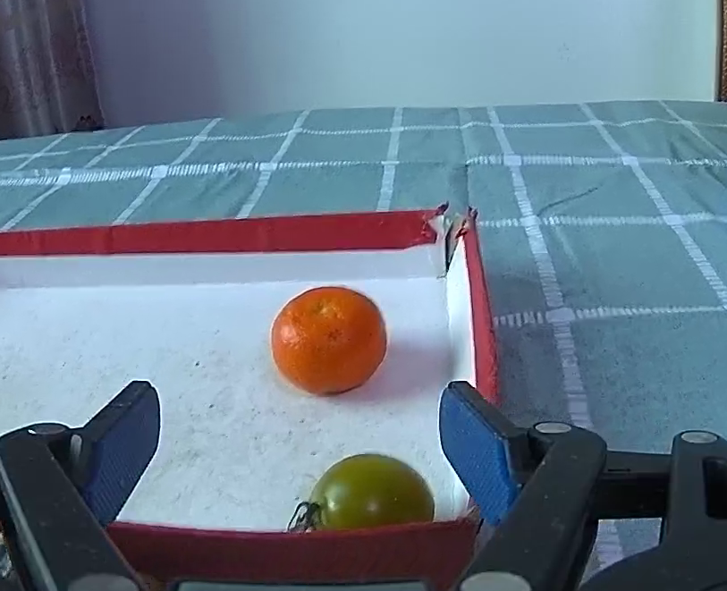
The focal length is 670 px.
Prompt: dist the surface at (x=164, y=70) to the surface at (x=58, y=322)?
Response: About 1.098 m.

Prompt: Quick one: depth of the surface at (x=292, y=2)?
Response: About 1.121 m.

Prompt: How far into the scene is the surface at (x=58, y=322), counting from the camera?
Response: About 0.318 m.

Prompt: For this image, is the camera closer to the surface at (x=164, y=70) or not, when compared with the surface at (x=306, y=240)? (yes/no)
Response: No.

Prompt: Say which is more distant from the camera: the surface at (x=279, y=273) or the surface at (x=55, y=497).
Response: The surface at (x=279, y=273).

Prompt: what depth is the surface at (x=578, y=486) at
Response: About 0.081 m.

